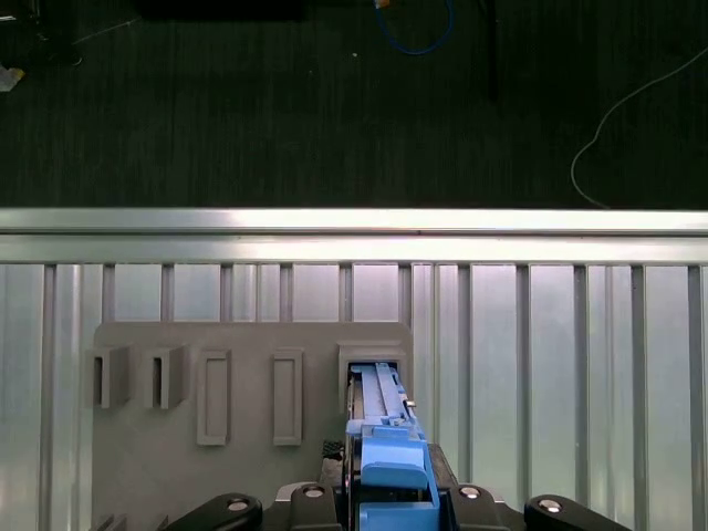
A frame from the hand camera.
how far is it the spot at x=386, y=195 to the spot at x=670, y=205
(Unit: inches) No need to be exact. Answer: 30
For the log: distance between the spot at x=226, y=510 and the spot at x=91, y=121 (inches)? No need to be exact. Answer: 51
From where this photo was taken, how far away is the spot at x=226, y=510 (inches)? No need to be exact. Answer: 4
Range to the spot at x=371, y=258 (inches)? No need to be exact. Answer: 12
The spot at x=578, y=476 closer than 5.8 inches to the lens? True or false? Answer: False.
